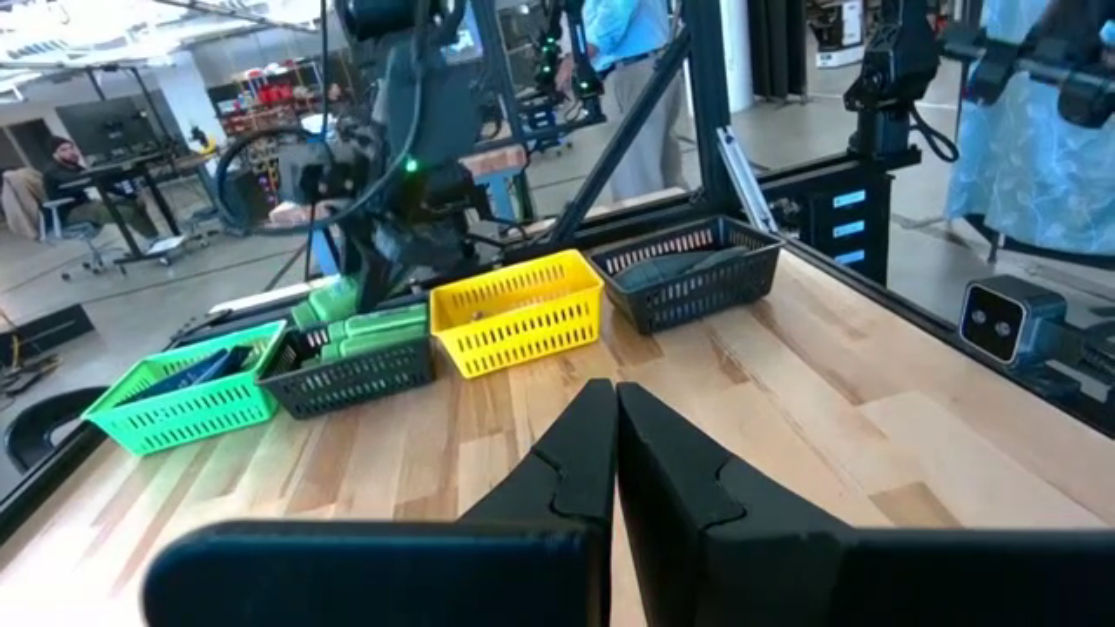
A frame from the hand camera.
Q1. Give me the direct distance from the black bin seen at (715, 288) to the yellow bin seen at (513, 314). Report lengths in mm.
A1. roughly 181 mm

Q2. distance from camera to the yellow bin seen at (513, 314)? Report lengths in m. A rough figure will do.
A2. roughly 0.48 m

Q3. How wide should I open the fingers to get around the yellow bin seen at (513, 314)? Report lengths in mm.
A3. roughly 143 mm

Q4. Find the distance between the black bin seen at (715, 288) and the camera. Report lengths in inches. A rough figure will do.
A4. roughly 20 in

